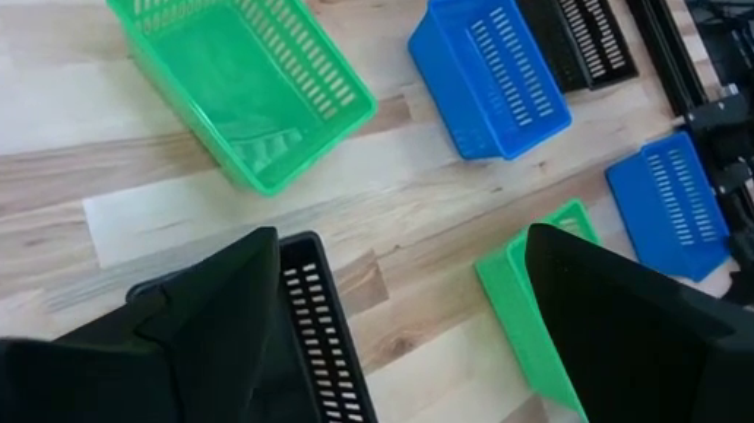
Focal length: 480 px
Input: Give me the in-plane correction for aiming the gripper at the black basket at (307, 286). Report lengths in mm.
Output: left by 44 and down by 122
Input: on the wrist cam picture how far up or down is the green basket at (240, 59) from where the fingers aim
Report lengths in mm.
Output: up by 9
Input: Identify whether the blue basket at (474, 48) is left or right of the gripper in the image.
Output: right
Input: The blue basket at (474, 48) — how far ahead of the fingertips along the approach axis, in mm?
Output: 412
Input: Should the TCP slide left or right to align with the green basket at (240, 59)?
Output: left
